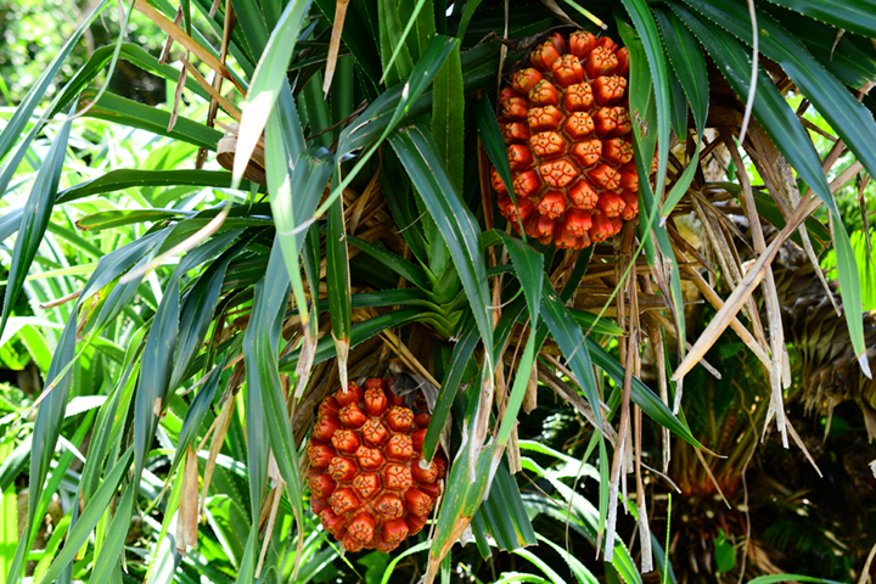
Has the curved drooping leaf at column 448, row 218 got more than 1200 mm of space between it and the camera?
no
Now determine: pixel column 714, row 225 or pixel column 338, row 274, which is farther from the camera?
pixel column 714, row 225
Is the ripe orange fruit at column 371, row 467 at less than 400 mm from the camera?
no
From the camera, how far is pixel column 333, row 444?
about 792 mm
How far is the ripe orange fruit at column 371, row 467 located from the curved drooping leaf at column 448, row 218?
about 266 mm
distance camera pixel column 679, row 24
about 719 mm
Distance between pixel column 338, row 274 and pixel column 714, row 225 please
about 396 mm
